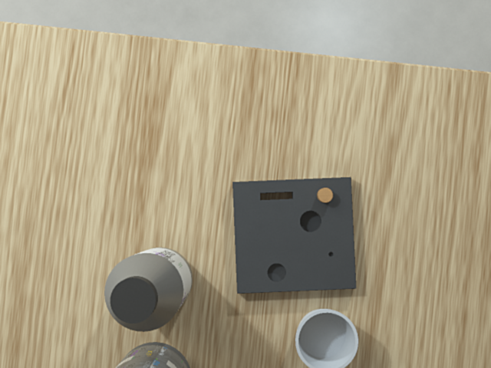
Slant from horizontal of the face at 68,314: 0°
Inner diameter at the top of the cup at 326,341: 46 millimetres
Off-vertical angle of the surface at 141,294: 90°
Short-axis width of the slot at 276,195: 6 millimetres
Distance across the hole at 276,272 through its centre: 16 millimetres
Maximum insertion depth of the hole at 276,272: 6 millimetres
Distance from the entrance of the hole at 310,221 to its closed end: 9 millimetres
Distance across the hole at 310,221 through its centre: 19 millimetres
